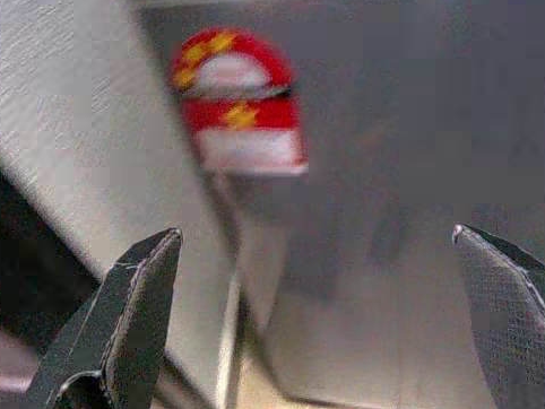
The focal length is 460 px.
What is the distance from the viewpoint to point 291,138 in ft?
0.993

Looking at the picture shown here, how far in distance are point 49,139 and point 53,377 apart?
262 mm

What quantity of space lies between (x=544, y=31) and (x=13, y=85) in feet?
0.934

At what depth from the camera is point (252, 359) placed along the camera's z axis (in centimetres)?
81.9

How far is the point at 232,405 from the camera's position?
77.4 centimetres

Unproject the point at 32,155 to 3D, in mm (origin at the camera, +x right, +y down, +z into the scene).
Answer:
(-151, -31, 283)

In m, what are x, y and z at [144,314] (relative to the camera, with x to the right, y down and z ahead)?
(-0.024, 0.020, 0.085)

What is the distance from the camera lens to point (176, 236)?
0.113 meters

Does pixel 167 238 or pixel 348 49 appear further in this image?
pixel 348 49

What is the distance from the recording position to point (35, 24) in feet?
0.861

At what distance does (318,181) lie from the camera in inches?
13.00

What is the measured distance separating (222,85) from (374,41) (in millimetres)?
95

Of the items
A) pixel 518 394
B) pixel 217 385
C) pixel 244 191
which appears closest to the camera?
pixel 518 394

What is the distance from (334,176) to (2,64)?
0.709 feet

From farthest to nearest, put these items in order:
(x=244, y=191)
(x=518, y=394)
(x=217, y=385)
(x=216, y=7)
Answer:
1. (x=217, y=385)
2. (x=244, y=191)
3. (x=216, y=7)
4. (x=518, y=394)

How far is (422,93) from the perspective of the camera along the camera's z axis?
259 millimetres

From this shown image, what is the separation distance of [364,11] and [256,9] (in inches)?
2.18

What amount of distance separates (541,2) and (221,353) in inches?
24.37

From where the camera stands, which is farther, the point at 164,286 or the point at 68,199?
the point at 68,199

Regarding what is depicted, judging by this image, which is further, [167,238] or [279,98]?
[279,98]

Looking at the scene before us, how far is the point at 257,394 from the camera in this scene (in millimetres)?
837

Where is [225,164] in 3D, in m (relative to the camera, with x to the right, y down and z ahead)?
(-0.035, -0.030, 0.337)

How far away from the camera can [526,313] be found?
0.270ft
